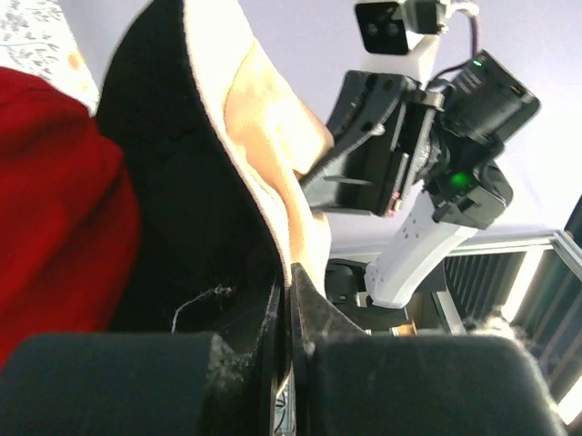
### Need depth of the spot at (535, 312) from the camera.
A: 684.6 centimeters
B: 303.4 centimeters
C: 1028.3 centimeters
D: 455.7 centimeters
B

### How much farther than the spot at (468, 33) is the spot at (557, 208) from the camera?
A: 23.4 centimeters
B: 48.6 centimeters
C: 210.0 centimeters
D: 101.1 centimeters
A

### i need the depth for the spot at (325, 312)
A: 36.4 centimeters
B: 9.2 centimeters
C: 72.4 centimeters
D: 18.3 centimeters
B

